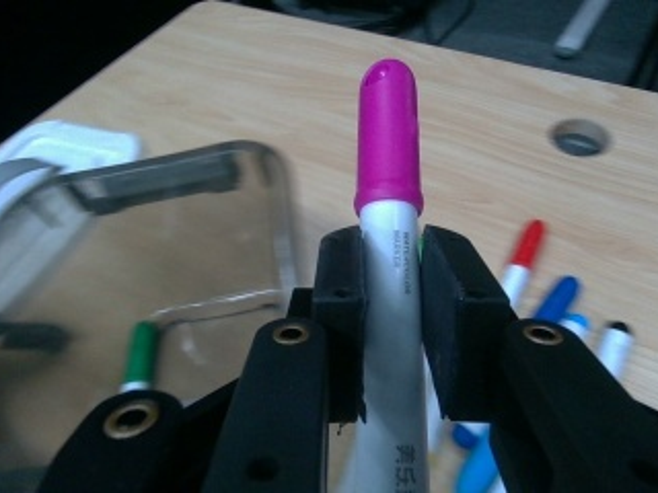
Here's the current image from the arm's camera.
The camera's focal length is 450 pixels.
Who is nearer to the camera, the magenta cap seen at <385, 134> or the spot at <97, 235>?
The closer one is the magenta cap seen at <385, 134>.
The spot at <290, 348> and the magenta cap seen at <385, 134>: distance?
Straight line: 2.6 inches.
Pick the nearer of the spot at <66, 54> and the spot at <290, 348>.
The spot at <290, 348> sits closer.
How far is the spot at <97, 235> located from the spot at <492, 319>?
Around 11.5 inches.
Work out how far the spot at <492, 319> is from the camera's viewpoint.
2.9 inches, roughly.
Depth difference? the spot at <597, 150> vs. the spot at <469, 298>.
11.6 inches, approximately.
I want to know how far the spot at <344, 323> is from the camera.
The spot at <344, 323> sits about 3.0 inches away.
